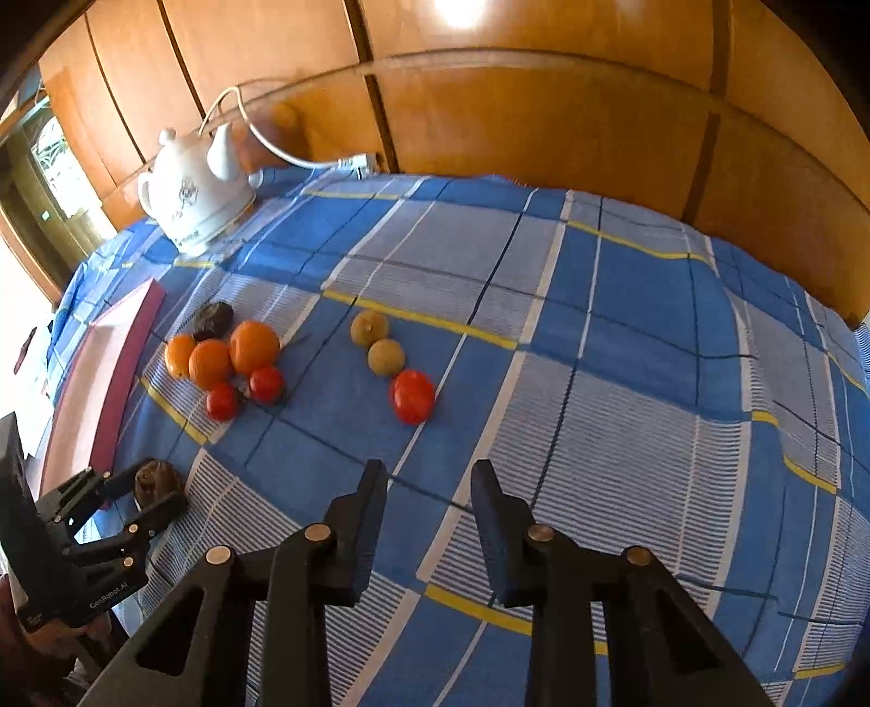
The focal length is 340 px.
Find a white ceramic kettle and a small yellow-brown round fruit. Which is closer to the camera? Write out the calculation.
White ceramic kettle: pixel (194, 190), depth ≈ 29.9 cm
Small yellow-brown round fruit: pixel (385, 354), depth ≈ 21.0 cm
Compare the depths: 21.0 < 29.9
Answer: small yellow-brown round fruit
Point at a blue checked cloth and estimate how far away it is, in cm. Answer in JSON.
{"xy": [647, 384], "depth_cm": 18.9}
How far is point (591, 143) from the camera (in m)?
0.262
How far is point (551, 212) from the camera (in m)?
0.287
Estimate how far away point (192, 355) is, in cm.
21.0
